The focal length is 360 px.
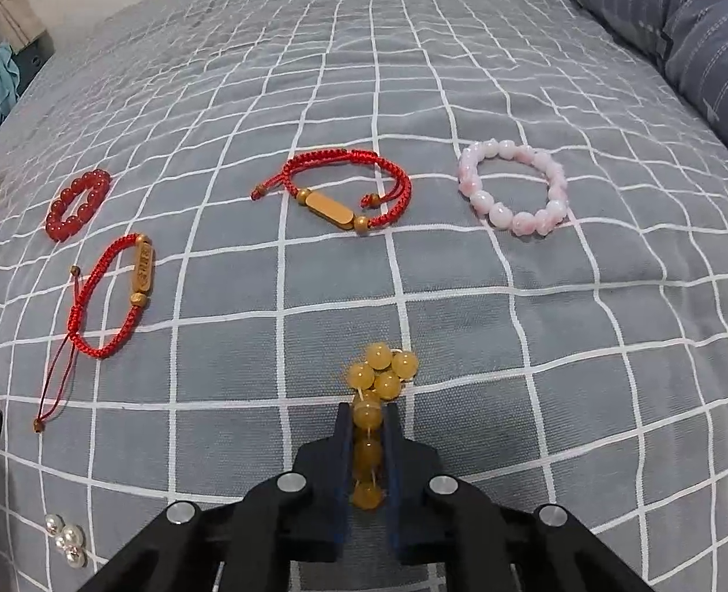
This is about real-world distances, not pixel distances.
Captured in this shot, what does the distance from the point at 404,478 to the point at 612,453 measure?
9.8 centimetres

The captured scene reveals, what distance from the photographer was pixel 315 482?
0.072m

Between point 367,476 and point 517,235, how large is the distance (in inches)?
4.97

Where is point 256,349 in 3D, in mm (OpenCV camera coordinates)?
(-43, 21, 136)

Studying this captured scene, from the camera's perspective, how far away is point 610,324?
13.2cm

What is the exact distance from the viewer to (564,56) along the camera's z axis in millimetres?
310

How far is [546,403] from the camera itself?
0.119 m

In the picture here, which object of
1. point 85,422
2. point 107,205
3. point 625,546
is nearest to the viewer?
point 625,546

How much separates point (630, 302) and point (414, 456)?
0.439ft

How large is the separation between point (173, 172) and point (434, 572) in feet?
0.854

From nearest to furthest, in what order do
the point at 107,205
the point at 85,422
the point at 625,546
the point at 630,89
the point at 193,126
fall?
1. the point at 625,546
2. the point at 85,422
3. the point at 107,205
4. the point at 193,126
5. the point at 630,89

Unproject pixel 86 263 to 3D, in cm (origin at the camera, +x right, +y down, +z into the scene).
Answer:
(-17.2, -2.4, 17.1)

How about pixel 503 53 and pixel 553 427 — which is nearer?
pixel 553 427

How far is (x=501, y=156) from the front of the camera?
0.624 ft

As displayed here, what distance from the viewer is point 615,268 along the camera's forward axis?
145 millimetres

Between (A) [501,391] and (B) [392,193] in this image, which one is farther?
(B) [392,193]

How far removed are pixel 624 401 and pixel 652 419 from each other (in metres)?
0.019

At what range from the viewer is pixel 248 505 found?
59 millimetres

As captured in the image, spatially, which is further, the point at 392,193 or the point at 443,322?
the point at 392,193

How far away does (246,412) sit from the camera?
124 mm

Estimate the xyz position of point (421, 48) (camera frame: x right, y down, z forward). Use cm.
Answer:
(5.7, -25.8, 30.1)

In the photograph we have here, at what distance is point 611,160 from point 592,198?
60mm

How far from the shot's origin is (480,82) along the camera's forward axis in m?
0.249
